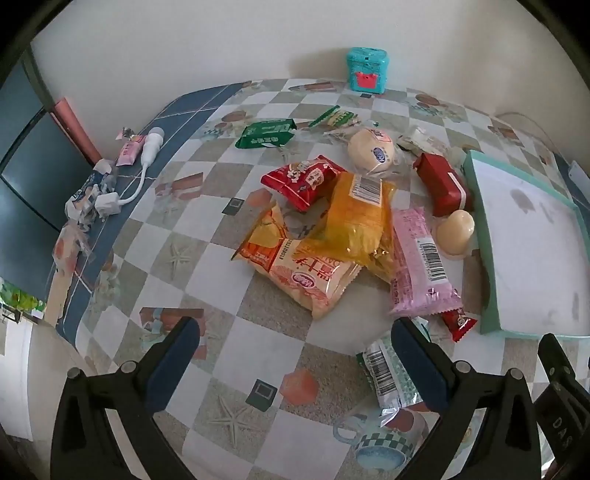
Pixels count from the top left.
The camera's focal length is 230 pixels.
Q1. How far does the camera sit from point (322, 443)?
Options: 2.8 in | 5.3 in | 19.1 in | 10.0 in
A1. 5.3 in

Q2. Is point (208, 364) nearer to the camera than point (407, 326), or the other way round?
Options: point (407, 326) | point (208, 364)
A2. point (407, 326)

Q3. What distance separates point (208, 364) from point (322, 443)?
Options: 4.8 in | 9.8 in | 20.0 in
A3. 4.8 in

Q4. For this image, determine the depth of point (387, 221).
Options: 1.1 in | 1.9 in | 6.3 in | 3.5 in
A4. 6.3 in

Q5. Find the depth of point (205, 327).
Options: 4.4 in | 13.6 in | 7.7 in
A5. 7.7 in

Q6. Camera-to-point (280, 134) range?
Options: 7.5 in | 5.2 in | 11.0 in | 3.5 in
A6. 11.0 in

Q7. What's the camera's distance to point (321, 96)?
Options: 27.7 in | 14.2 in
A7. 14.2 in

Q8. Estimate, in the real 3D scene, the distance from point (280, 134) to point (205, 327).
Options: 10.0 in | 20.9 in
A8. 10.0 in

